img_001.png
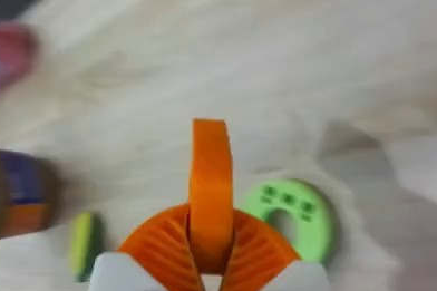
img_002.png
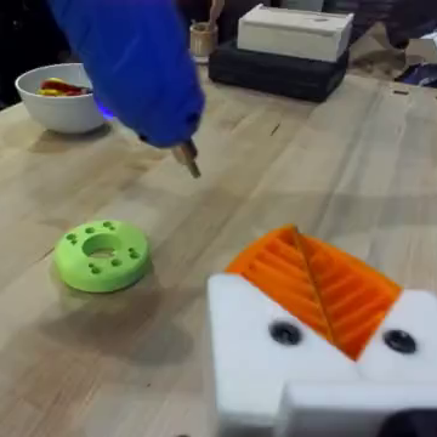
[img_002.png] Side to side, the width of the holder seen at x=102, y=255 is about 0.087 m.
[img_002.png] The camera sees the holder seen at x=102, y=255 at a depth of 0.433 m.
